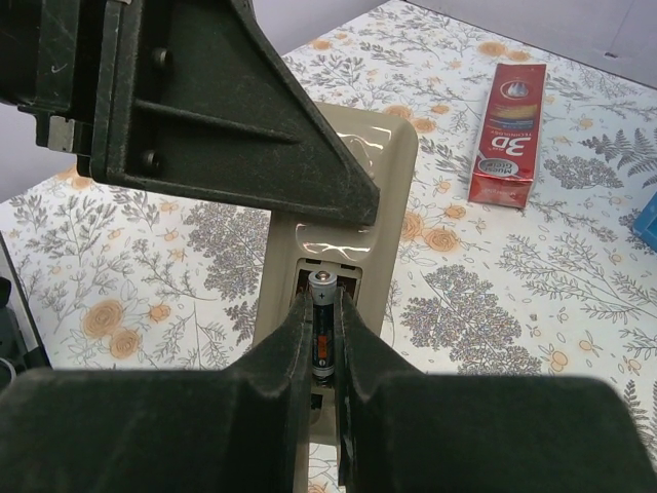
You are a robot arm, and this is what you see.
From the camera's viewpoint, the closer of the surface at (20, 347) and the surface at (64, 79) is the surface at (64, 79).
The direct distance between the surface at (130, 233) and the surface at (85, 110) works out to 359 millimeters.
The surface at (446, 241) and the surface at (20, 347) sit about 409 millimeters from each other.
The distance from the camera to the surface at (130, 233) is 442 millimeters.
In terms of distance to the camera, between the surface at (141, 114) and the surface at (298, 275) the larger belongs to the surface at (298, 275).
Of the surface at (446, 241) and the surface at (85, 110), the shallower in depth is the surface at (85, 110).
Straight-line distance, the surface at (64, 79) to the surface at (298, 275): 91 millimeters.
